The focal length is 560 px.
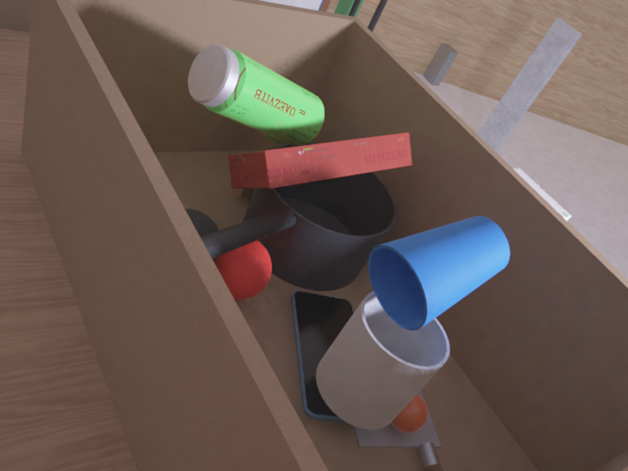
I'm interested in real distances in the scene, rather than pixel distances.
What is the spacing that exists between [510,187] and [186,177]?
0.40 m

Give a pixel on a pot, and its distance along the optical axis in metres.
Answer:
[309,242], 0.619 metres

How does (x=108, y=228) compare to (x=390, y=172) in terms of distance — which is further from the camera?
(x=390, y=172)

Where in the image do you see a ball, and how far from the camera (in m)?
[411, 416], 0.543 m

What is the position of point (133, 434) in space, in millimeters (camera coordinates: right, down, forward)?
(-144, 158, 447)

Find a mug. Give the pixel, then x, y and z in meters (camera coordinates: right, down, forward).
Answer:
[374,372], at (0.051, 0.115, 0.471)

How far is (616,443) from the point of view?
1.755ft

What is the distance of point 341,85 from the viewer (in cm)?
78.2

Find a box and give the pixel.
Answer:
(319, 162)

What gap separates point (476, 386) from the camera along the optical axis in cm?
65.7

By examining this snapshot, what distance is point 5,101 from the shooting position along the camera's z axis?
2.304ft

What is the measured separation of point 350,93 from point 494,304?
34.1 cm

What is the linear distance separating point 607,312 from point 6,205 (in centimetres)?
60.8

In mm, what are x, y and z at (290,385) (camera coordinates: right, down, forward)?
(-24, 149, 560)

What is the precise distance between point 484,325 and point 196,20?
47.2cm

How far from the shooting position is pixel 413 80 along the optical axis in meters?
0.68

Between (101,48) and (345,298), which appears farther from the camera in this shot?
(345,298)

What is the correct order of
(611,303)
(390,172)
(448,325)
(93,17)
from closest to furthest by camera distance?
(611,303) < (93,17) < (448,325) < (390,172)

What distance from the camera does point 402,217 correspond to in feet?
2.36

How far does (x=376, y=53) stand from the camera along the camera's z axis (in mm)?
724

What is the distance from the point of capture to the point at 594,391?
546mm
